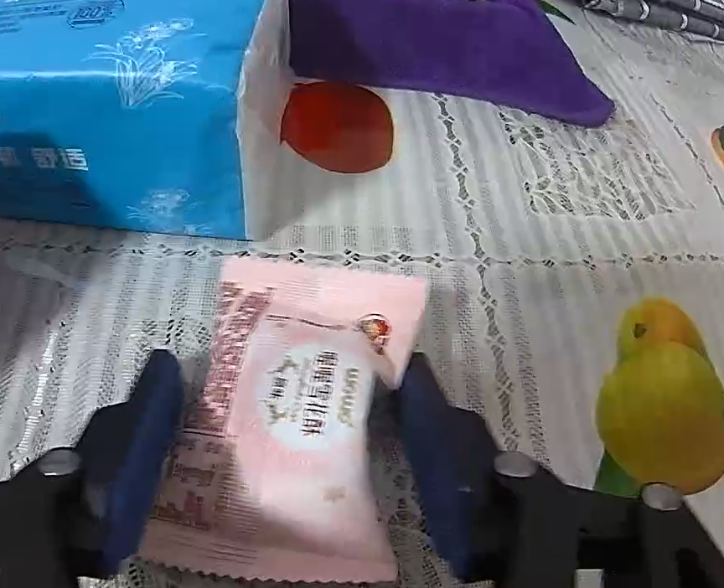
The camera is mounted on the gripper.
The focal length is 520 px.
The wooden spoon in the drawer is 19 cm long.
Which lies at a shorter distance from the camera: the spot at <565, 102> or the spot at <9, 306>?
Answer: the spot at <9, 306>
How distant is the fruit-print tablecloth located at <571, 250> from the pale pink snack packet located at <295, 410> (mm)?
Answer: 107 mm
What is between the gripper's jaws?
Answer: It is a small sealed snack packet.
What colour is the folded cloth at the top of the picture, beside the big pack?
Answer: The cloth is purple.
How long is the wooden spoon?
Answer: The wooden spoon is 19 cm long.
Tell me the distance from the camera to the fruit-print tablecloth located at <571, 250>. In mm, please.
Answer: 161 mm
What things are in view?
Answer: A snack packet, a blue pack with white printing, a purple cloth, a fruit-patterned tablecloth, some grey patterned fabric and the gripper's jaws are in view.
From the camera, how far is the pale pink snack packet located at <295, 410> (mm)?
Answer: 105 mm
